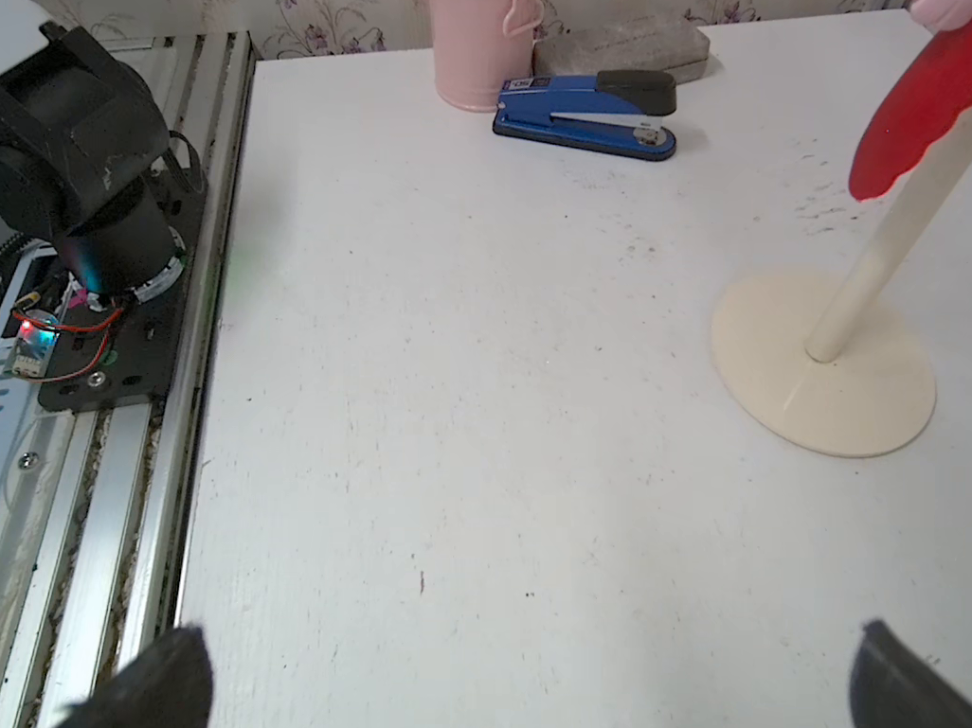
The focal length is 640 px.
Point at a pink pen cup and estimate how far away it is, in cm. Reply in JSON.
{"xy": [482, 6], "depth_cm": 50.4}
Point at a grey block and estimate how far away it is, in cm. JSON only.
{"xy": [658, 41], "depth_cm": 59.7}
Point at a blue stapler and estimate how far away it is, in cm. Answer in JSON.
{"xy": [589, 112], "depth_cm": 53.3}
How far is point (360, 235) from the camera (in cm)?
47.5
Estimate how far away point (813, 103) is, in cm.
60.0
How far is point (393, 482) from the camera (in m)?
0.356
